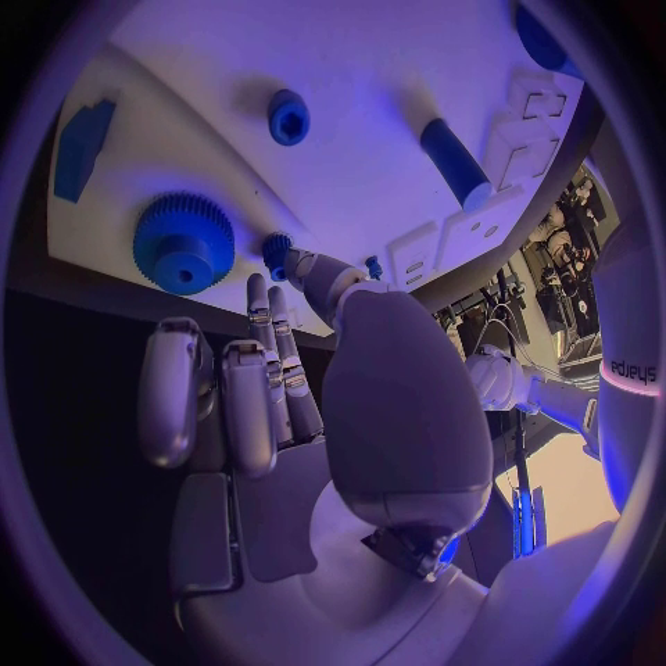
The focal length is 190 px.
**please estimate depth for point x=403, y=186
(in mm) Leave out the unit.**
99

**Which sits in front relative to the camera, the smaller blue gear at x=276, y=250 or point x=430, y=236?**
smaller blue gear at x=276, y=250

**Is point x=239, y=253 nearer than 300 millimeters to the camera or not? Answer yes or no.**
Yes.

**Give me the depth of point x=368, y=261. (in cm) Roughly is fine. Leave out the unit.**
18

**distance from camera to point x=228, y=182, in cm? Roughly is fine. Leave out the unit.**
7

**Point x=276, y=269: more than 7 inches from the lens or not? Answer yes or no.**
No.

